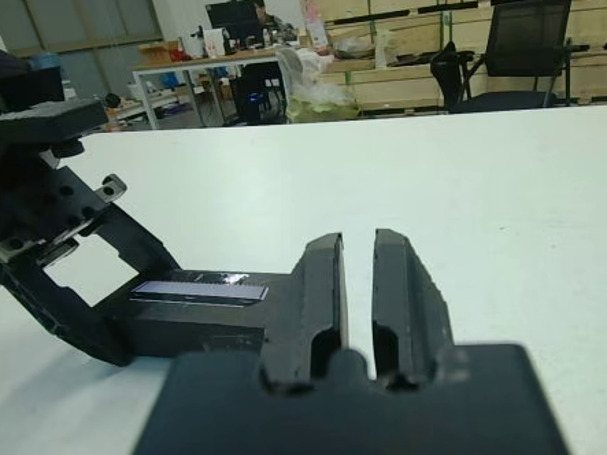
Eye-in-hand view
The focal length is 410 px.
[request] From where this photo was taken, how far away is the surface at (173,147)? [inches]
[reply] 29.3 inches
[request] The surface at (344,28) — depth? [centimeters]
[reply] 298.2 centimeters
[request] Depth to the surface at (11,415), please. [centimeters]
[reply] 21.6 centimeters
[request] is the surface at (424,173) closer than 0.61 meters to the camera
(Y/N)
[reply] Y
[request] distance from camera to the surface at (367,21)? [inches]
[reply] 113.3 inches
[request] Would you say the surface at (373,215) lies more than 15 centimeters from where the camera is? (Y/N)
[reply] Y
